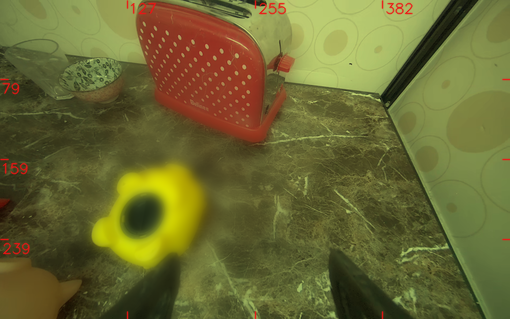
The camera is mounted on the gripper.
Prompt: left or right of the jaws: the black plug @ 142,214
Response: left

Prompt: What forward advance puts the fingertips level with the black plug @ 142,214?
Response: approx. 9.0cm

